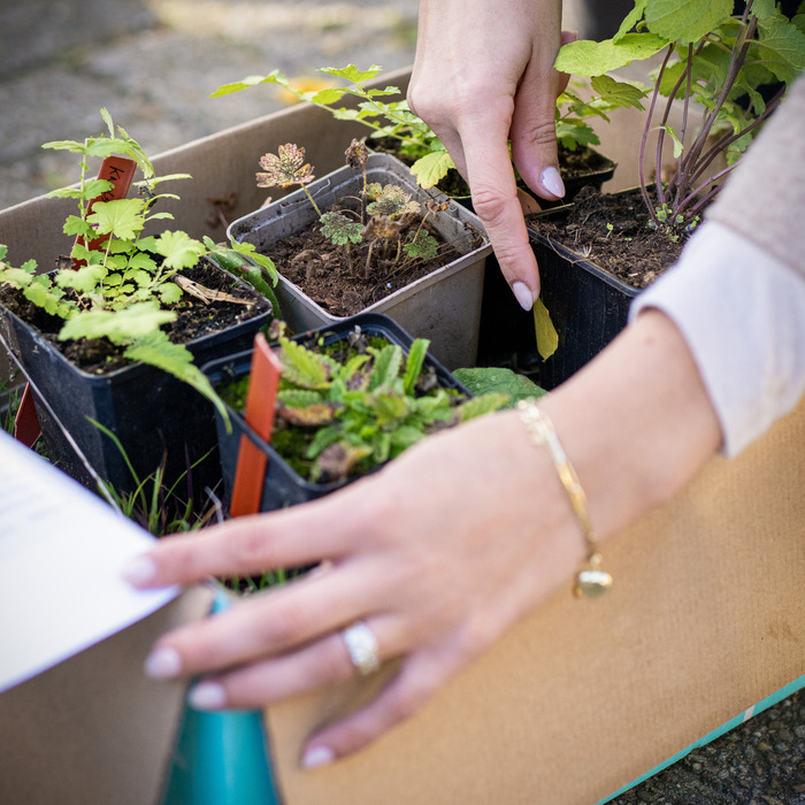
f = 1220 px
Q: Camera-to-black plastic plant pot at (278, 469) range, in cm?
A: 41.7 centimetres.
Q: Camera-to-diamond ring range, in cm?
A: 36.1 centimetres.
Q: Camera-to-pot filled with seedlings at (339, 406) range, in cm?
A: 43.2 centimetres.
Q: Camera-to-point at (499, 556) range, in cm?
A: 36.7 centimetres.
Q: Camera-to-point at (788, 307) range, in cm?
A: 37.7 centimetres.
